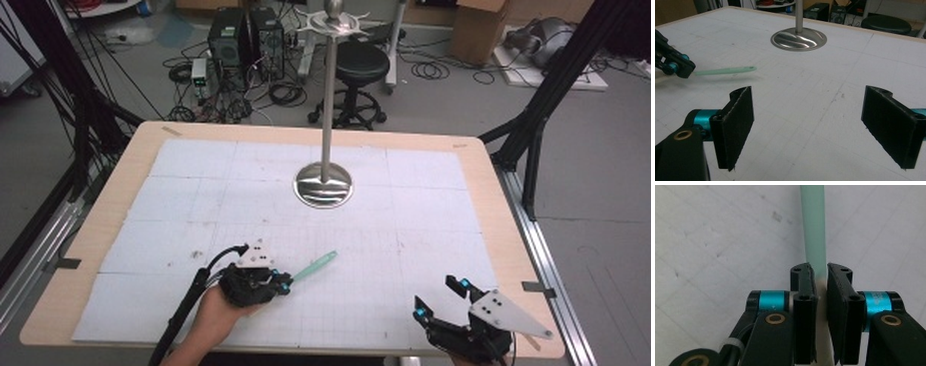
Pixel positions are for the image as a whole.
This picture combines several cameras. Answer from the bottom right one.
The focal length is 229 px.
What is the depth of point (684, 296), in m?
0.125
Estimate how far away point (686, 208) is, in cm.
15.3
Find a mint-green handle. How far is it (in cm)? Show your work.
Position in the image: (813, 209)
Opposite edges: (802, 213), (824, 212)
Size in the image = √((824 − 802)² + (213 − 212)²) = 22 px
True size ≈ 1.1 cm
Distance from the camera = focal length × true size / size in the image = 229 × 1.1 / 22 = 11.5 cm
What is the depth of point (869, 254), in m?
0.156
